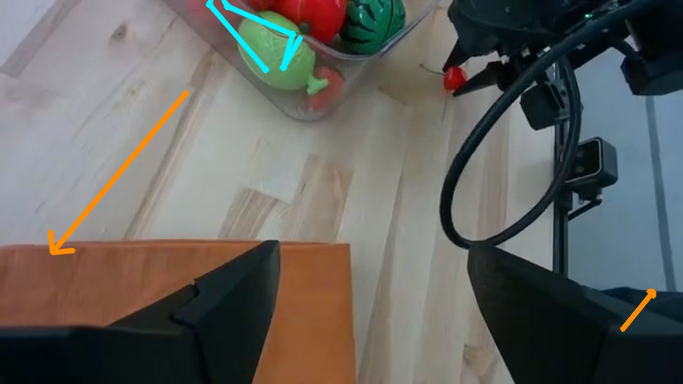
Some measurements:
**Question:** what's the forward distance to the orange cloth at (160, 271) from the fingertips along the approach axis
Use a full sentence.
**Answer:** Along where the gripper points, the separation between its tips and the orange cloth at (160, 271) is 9.8 cm.

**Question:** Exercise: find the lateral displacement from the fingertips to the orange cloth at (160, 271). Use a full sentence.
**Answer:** The arm's lateral step to align the jaws with the orange cloth at (160, 271) is 13.2 cm left.

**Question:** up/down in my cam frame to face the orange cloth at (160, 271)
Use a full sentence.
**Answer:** Pointing the TCP at the orange cloth at (160, 271) means moving it in the image down.

